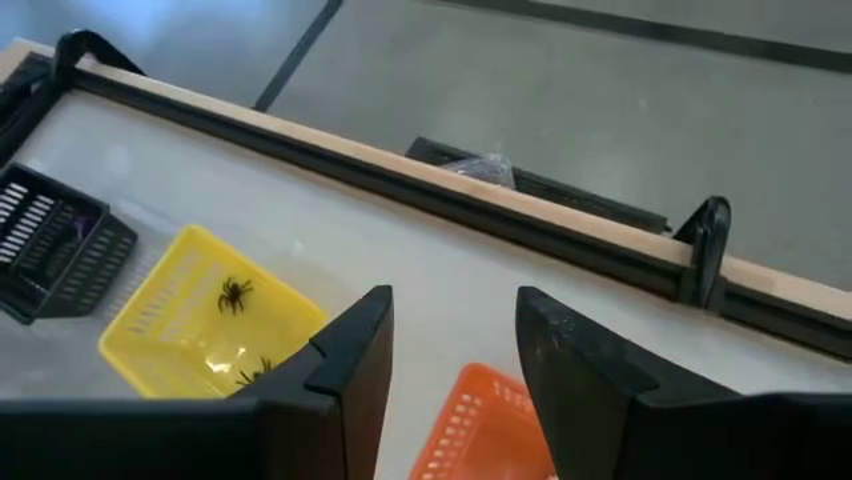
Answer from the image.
Q: I need to know whether the orange basket located at <486, 444> is less than 0.4 metres from the hand's fingertips. (Y/N)
A: Y
Q: Where is the yellow basket located at <179, 344> relative to my fingertips, in my own frame in m? No need to be exact. Tell me briefly.
A: Roughly 0.21 metres left, 0.15 metres down and 0.21 metres forward.
Q: Tell me if the tiny black plastic spider located at <234, 291> is further right than the fingers. (Y/N)
A: N
Q: Going 0.1 metres along the direction the fingers point: short of the tiny black plastic spider located at <234, 291> still? (Y/N)
A: Y
